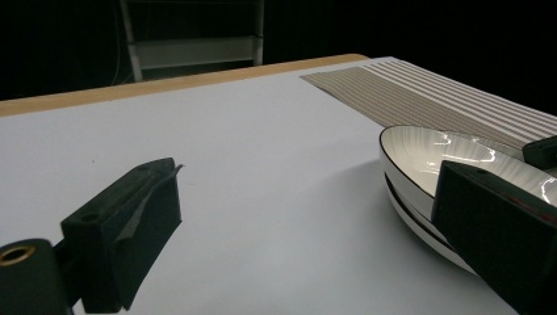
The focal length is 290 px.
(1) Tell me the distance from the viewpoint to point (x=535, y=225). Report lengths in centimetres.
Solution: 6.3 centimetres
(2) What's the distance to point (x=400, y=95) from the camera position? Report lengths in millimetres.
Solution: 481 millimetres
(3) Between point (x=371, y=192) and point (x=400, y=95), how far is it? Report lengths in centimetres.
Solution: 27.1 centimetres
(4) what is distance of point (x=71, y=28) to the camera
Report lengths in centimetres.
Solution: 127.3 centimetres
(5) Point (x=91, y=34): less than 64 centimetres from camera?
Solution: no
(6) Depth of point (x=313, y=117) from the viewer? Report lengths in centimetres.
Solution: 39.2 centimetres
